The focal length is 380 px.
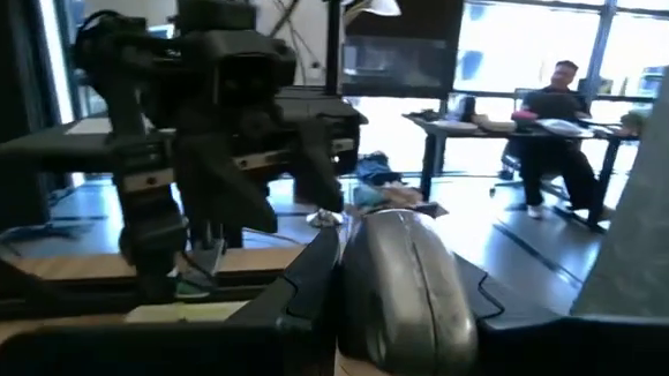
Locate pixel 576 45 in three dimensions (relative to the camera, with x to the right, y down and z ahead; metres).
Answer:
(2.259, -1.331, 3.408)

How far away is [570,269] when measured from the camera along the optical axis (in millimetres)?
2151

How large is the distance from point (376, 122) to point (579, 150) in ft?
5.188

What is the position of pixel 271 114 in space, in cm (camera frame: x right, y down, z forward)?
(-4.7, -5.5, 27.9)

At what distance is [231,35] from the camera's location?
0.825 ft

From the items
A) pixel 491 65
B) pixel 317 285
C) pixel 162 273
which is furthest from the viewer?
pixel 491 65

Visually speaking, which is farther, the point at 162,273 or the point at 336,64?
the point at 336,64

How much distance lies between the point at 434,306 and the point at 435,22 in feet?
11.487

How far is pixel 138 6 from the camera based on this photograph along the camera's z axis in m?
2.609

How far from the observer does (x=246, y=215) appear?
0.219 m

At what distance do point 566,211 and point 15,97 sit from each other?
3856 mm

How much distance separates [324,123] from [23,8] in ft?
9.641

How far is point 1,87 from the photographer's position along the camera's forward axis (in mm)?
2189

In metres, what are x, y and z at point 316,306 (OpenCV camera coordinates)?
(-0.003, 0.020, 0.064)

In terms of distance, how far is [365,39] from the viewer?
311.1cm

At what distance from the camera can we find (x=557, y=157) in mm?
2735

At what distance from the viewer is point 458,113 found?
2.124 metres

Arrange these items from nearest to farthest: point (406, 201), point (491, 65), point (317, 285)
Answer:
point (317, 285) → point (406, 201) → point (491, 65)

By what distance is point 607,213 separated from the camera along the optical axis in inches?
105.51

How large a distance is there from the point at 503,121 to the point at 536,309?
2.209m

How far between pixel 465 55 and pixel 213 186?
140.22 inches

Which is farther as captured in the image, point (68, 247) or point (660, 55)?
point (660, 55)

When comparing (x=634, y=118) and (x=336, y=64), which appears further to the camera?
(x=634, y=118)
